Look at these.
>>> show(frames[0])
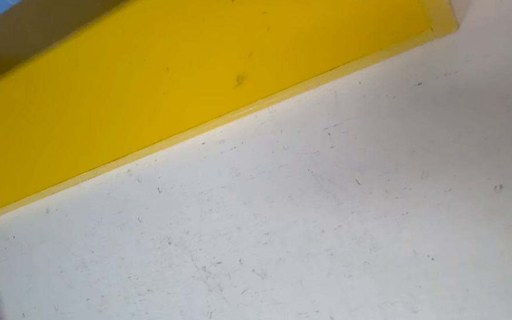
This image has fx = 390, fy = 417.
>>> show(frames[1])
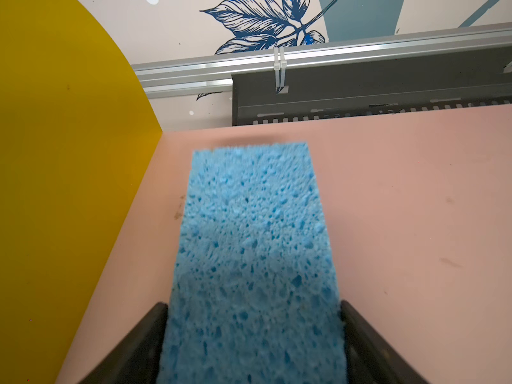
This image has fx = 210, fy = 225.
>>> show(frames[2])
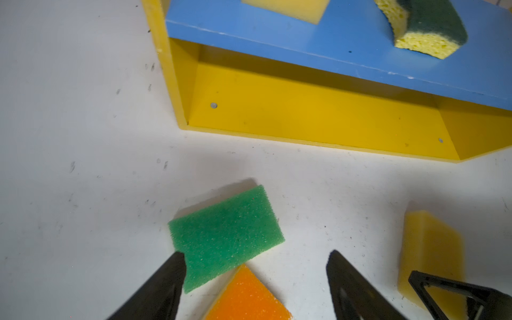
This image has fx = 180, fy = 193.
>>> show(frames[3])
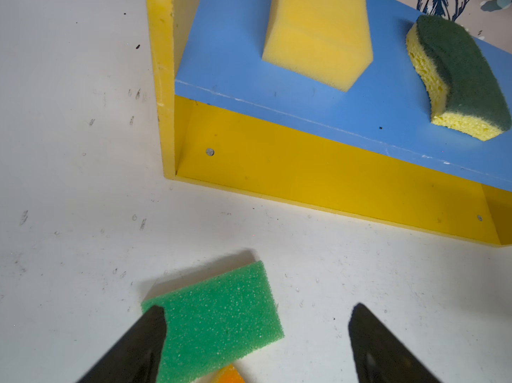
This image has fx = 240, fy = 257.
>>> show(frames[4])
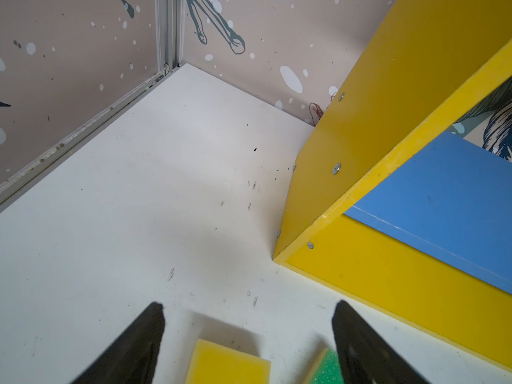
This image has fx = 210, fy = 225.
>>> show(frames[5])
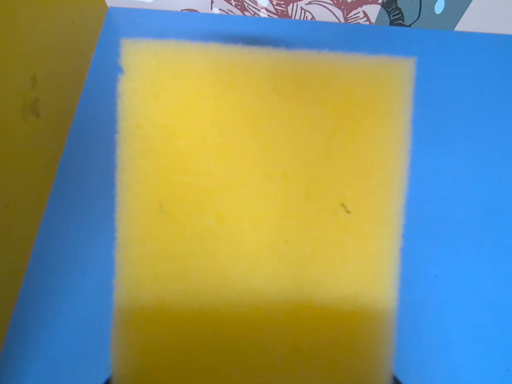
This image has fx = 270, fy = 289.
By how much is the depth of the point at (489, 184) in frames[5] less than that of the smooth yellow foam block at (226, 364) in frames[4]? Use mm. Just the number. 66
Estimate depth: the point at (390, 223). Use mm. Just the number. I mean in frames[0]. 191
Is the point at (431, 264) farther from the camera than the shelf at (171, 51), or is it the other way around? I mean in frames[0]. shelf at (171, 51)
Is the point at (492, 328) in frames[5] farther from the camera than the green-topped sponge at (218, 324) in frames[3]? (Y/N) N.
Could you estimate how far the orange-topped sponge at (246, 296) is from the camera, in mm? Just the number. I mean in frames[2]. 180
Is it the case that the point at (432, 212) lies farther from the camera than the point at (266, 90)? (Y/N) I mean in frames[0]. N.
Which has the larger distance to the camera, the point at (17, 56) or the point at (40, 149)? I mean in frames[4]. point at (40, 149)
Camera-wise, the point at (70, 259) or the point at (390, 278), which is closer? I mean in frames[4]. point at (70, 259)
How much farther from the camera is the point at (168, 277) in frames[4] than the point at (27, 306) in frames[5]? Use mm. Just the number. 134
